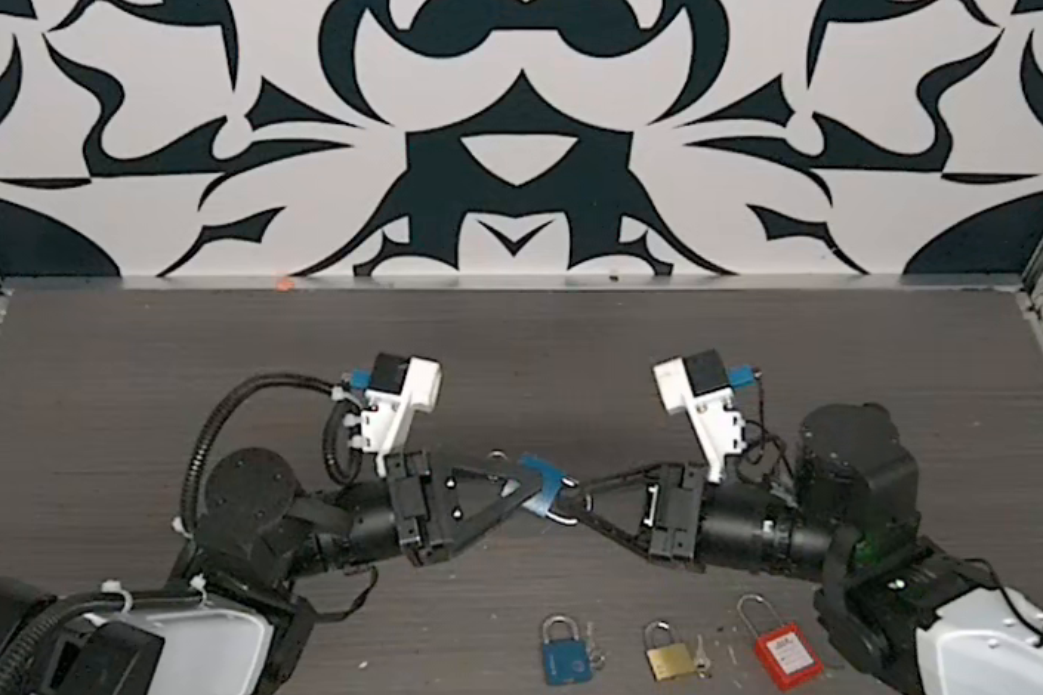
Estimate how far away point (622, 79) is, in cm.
109.1
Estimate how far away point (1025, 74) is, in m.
1.094
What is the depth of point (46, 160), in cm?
115.0
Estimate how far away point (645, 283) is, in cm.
128.0
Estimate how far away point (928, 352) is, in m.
1.230
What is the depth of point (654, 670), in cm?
95.0
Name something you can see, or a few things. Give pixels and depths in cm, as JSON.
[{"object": "blue padlock", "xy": [568, 660], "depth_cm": 95.0}, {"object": "brass padlock", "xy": [667, 657], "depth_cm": 96.5}]
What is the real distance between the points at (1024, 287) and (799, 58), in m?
0.424
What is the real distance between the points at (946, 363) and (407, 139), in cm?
63.1
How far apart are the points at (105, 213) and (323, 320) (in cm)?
25.8
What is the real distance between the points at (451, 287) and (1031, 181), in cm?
63.0
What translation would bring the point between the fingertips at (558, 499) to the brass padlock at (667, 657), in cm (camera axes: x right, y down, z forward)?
11.0, 15.2, 18.8
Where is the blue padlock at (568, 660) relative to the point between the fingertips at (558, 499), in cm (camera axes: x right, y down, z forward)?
2.3, 15.1, 17.3
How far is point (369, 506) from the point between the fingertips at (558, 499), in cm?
13.1
